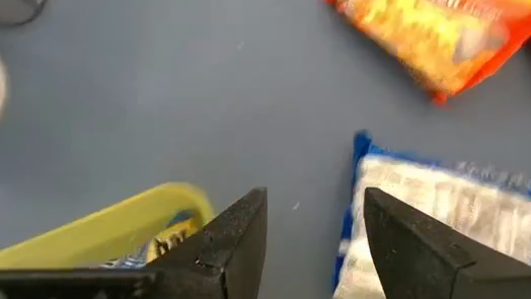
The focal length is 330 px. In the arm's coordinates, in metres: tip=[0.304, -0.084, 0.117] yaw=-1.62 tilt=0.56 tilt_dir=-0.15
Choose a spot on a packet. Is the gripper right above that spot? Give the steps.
Packet: at (451, 12)
Spot straight below the gripper: (290, 208)
Gap right in the image ≈ 0.104 m
Gap up in the image ≈ 0.126 m
Image right, in the arm's axes = (cos(yaw), sin(yaw)) = (cos(-1.62), sin(-1.62)) = (-0.049, -0.999)
Image up, in the arm's axes = (-sin(yaw), cos(yaw)) = (0.999, -0.049)
Move = gap right * image right + gap up * image up = 0.104 * (-0.049, -0.999) + 0.126 * (0.999, -0.049) = (0.121, -0.110) m
Goal = tip + move = (0.304, -0.084) + (0.121, -0.110) = (0.425, -0.194) m
Length of the move = sqrt(0.121^2 + (-0.110)^2) = 0.164 m
Lined up (within 0.02 m)? 0.164 >= 0.02, so no
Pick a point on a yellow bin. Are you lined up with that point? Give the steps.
Yellow bin: at (165, 213)
Spot straight below the gripper: (290, 208)
Gap right in the image ≈ -0.084 m
Gap up in the image ≈ -0.004 m
Image right, in the arm's axes = (cos(yaw), sin(yaw)) = (cos(-1.62), sin(-1.62)) = (-0.049, -0.999)
Image up, in the arm's axes = (-sin(yaw), cos(yaw)) = (0.999, -0.049)
Move = gap right * image right + gap up * image up = -0.084 * (-0.049, -0.999) + (-0.004) * (0.999, -0.049) = (0.000, 0.084) m
Goal = tip + move = (0.304, -0.084) + (0.000, 0.084) = (0.304, 0.000) m
Length of the move = sqrt(0.000^2 + 0.084^2) = 0.084 m
Lined up (within 0.02 m)? 0.084 >= 0.02, so no
